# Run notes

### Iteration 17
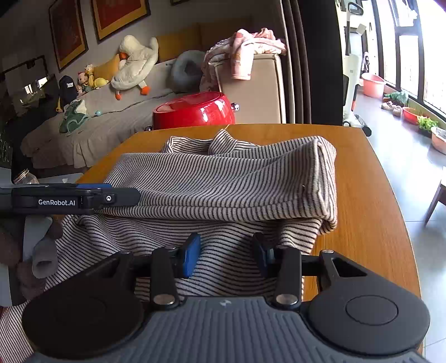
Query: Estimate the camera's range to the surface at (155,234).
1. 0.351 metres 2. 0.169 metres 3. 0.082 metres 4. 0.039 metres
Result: 2.
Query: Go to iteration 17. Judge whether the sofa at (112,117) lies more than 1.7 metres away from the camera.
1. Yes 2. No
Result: 2.

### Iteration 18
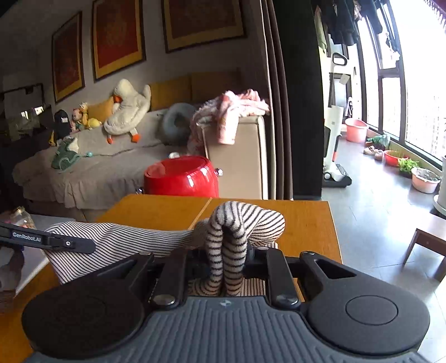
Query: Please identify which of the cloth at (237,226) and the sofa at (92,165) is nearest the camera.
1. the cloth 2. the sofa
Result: 1.
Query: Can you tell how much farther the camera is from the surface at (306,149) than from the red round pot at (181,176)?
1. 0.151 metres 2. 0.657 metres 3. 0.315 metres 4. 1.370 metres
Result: 2.
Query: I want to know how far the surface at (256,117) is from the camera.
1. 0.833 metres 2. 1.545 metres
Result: 1.
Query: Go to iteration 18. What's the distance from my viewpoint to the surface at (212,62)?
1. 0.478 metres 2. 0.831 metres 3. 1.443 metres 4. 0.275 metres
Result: 3.

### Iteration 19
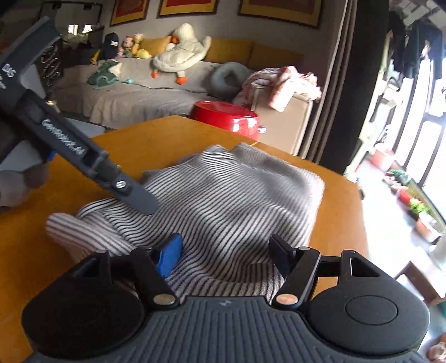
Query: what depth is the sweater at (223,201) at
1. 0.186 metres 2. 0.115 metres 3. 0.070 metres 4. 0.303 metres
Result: 1.

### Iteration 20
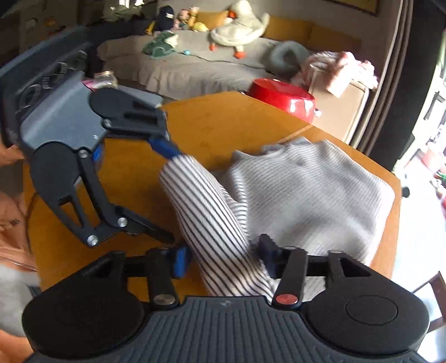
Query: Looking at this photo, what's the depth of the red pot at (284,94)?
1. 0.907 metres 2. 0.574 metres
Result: 2.
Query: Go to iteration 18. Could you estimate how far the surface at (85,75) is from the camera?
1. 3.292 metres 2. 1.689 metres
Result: 2.

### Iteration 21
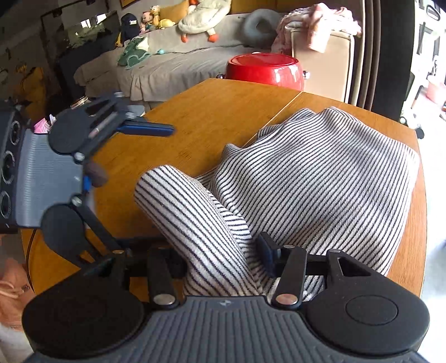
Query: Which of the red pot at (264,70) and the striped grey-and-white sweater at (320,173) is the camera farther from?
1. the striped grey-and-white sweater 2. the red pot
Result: 2.
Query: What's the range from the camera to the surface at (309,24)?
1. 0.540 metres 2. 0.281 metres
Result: 1.
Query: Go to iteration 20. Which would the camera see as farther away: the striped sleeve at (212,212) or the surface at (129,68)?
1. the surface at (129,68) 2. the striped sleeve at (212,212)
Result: 1.
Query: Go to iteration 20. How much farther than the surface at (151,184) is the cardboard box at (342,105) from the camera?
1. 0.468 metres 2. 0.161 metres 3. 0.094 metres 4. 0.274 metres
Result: 1.
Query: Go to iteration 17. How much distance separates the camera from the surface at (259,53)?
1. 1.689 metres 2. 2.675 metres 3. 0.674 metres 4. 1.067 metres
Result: 3.
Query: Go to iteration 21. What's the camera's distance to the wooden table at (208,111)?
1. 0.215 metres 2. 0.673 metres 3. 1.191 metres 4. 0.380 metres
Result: 4.
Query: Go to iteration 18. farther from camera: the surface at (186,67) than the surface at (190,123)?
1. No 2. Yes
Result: 2.
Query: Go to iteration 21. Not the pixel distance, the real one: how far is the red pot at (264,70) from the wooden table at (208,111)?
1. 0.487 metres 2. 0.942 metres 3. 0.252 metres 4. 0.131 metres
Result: 3.
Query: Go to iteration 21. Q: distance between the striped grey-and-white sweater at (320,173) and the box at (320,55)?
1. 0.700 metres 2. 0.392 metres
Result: 1.
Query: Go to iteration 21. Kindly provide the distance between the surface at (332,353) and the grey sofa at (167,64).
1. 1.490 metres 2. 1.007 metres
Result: 1.
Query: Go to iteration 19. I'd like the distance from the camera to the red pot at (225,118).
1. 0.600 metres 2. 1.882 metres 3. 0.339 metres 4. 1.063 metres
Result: 1.
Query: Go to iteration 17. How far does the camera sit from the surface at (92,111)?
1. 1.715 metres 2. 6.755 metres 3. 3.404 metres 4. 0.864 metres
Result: 1.
